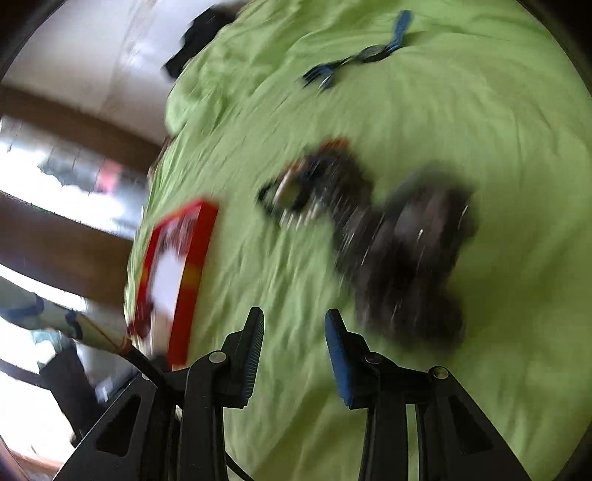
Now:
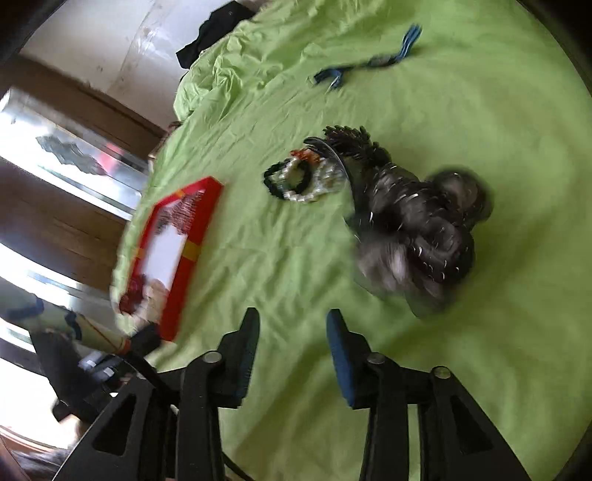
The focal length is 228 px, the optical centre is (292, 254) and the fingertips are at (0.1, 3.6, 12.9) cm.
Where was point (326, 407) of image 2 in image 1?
[332, 446]
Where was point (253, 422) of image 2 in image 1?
[264, 454]
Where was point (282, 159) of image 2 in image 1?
[277, 172]
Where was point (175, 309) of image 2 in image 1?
[183, 339]
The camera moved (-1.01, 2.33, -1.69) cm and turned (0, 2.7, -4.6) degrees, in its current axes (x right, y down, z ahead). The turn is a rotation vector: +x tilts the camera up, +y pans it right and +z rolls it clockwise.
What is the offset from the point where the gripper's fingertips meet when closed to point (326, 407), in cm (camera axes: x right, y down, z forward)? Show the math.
Match in image 1: (332, 446)
Lens distortion: too large to triangulate
Depth by eye ≈ 13.2 cm
Right of the camera ≈ 2.4 cm
Down from the camera ≈ 10.7 cm
Offset = (right, down, depth) − fingertips = (2.4, 10.7, 13.2) − (0.1, 3.6, 12.9) = (2.3, 7.1, 0.3) cm
Would closing now pinch that exact spot? no
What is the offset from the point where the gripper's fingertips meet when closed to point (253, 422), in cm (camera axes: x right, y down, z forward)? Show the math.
Match in image 1: (264, 454)
Lens distortion: too large to triangulate
Depth by eye ≈ 16.2 cm
Right of the camera ≈ -3.5 cm
Down from the camera ≈ 15.1 cm
Offset = (right, down, depth) − fingertips = (-3.5, 15.1, 16.2) − (0.1, 3.6, 12.9) = (-3.6, 11.5, 3.3) cm
Would closing now pinch that exact spot? no
